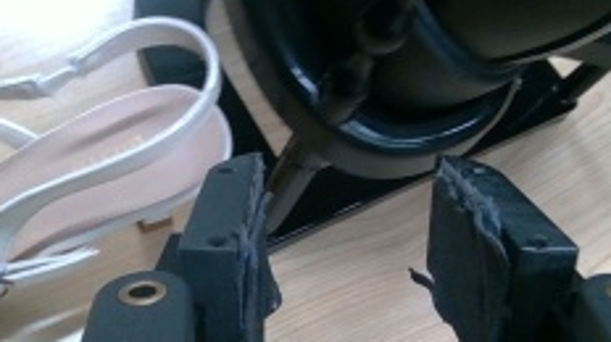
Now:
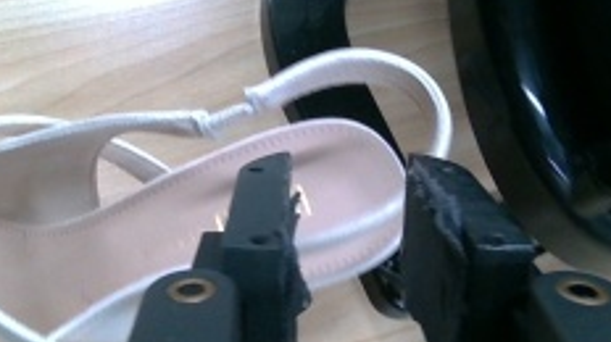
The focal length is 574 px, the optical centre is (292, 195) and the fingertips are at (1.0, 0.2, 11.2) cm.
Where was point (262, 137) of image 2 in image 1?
[110, 103]
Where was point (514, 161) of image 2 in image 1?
[279, 88]
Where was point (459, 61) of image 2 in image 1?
[231, 20]
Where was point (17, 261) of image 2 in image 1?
out of view
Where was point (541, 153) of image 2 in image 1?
[293, 77]
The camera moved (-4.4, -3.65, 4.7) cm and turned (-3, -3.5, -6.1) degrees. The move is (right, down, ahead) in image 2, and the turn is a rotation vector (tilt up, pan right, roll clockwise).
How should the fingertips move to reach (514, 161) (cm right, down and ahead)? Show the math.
Match in image 1: (279, 88)
Lens distortion: small
Corrected for the turn = (279, 88) rotated by (3, 3.5, 6.1) degrees = (327, 58)
Parallax in x = 327 − 514 = -187 px
Pixels from centre = 327 − 292 = 35 px
Depth = (focal length × move right − pixels from centre × move ahead) ÷ parallax = (574 × (-4.4) − 35 × 4.7) ÷ (-187) = (-2525.6 − 164.5) ÷ (-187) = -2690.1 ÷ (-187) = 14.4 cm
Right of the camera = (x − centre x) × depth ÷ focal length = (514 − 292) × 14.4 ÷ 574 = 5.6 cm
Down from the camera = (y − centre y) × depth ÷ focal length = (161 − 195) × 14.4 ÷ 574 = -0.9 cm
Offset = (right, down, depth) − fingertips = (5.6, -0.9, 14.4) − (1.0, 0.2, 11.2) = (4.6, -1.1, 3.2) cm
Between the fingers? no
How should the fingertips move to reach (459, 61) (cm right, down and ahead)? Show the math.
Match in image 1: (231, 20)
Lens distortion: small
Corrected for the turn = (231, 20) rotated by (3, 3.5, 6.1) degrees = (286, -16)
Parallax in x = 286 − 459 = -173 px
Pixels from centre = 286 − 292 = -6 px
Depth = (focal length × move right − pixels from centre × move ahead) ÷ parallax = (574 × (-4.4) − (-6) × 4.7) ÷ (-173) = (-2525.6 − (-28.2)) ÷ (-173) = -2497.4 ÷ (-173) = 14.4 cm
Right of the camera = (x − centre x) × depth ÷ focal length = (459 − 292) × 14.4 ÷ 574 = 4.2 cm
Down from the camera = (y − centre y) × depth ÷ focal length = (61 − 195) × 14.4 ÷ 574 = -3.4 cm
Offset = (right, down, depth) − fingertips = (4.2, -3.4, 14.4) − (1.0, 0.2, 11.2) = (3.2, -3.6, 3.2) cm
Between the fingers? no
